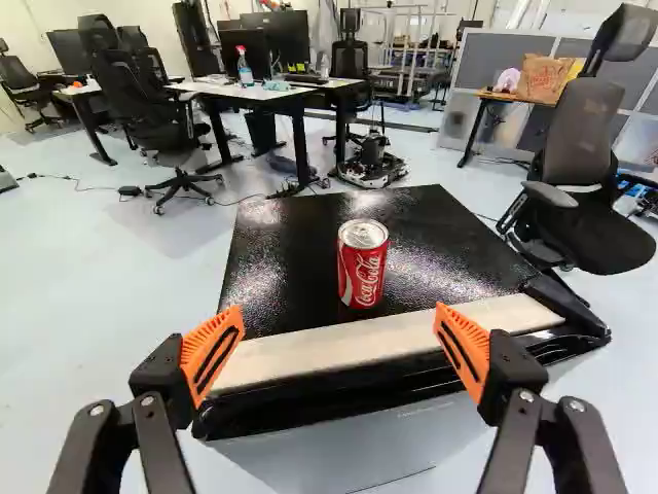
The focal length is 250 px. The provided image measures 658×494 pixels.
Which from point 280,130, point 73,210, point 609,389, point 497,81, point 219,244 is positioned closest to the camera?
point 609,389

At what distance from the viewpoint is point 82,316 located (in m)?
1.23

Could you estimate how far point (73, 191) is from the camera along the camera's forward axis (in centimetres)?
230.0

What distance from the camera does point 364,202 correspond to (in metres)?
0.53

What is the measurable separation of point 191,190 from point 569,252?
2.73 metres

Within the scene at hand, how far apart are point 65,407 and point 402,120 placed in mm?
5041

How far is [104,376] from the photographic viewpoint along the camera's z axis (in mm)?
1010

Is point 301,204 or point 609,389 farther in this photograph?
point 609,389

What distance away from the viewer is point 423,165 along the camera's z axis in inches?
111.95

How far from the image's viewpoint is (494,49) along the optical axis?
2.45 meters

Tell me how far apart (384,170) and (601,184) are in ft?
5.02

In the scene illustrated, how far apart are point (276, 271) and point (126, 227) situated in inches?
83.46

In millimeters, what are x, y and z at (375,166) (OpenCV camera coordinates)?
(363, -877, 2375)

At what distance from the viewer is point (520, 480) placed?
76mm

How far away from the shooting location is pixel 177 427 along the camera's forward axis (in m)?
0.11

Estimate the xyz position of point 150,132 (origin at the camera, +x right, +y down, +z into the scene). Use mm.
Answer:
(-1280, -851, 1655)

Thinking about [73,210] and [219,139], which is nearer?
[73,210]
